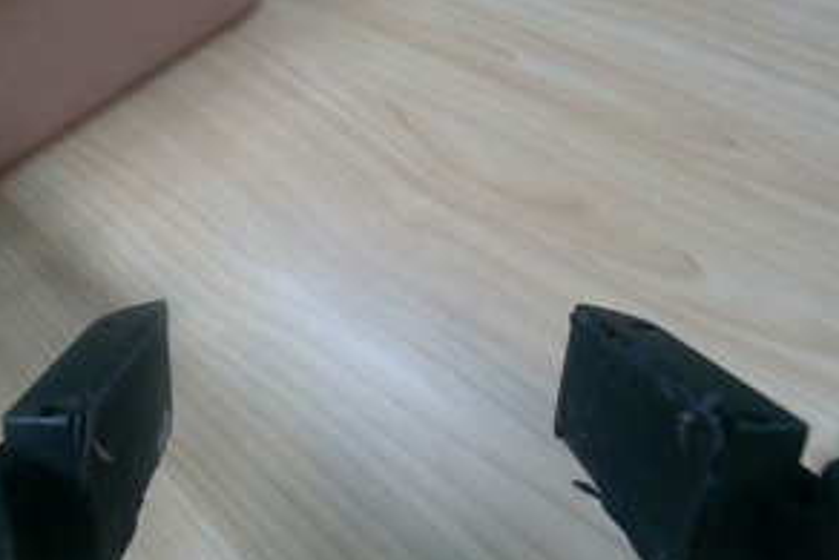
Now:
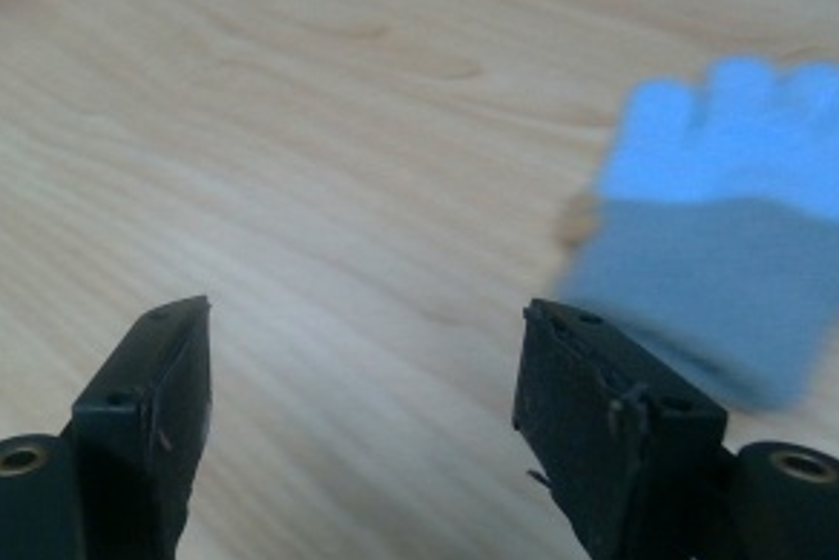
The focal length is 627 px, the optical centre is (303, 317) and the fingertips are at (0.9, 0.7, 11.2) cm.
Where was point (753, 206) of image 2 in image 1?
out of view
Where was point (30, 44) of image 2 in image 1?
[203, 177]
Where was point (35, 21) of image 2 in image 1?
[207, 149]
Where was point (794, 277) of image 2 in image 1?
out of view
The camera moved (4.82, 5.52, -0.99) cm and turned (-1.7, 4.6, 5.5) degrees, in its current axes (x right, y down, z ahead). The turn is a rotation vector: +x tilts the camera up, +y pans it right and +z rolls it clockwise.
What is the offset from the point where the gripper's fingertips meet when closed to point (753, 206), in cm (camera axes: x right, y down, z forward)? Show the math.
In image 1: out of view, so can't triangulate
Estimated depth ≈ 16.7 cm
Right of the camera = (x - centre x) * depth / focal length = (753 - 303) * 16.7 / 627 = 12.0 cm
Down from the camera = (y - centre y) * depth / focal length = (206 - 317) * 16.7 / 627 = -3.0 cm
Offset = (right, down, depth) - fingertips = (12.0, -3.0, 16.7) - (0.9, 0.7, 11.2) = (11.1, -3.7, 5.5) cm
Is that point where the fingertips would close? no
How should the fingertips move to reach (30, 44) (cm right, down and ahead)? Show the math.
In image 1: (203, 177)
Lens distortion: small
With the camera's turn undone = (203, 177) rotated by (1.7, -4.6, -5.5) degrees = (135, 168)
Parallax in y = 168 - 44 = 124 px
Pixels from centre = 168 - 317 = -149 px
Depth = (focal length * move down - pixels from centre * move ahead) / parallax = (627 * 5.52 - (-149) * (-0.99)) / 124 = (3461.04 - 147.51) / 124 = 3313.53 / 124 = 26.7 cm
Right of the camera ≈ -11.7 cm
Down from the camera ≈ -11.8 cm
Offset = (right, down, depth) - fingertips = (-11.7, -11.8, 26.7) - (0.9, 0.7, 11.2) = (-12.6, -12.5, 15.5) cm
Is that point where the fingertips would close? no
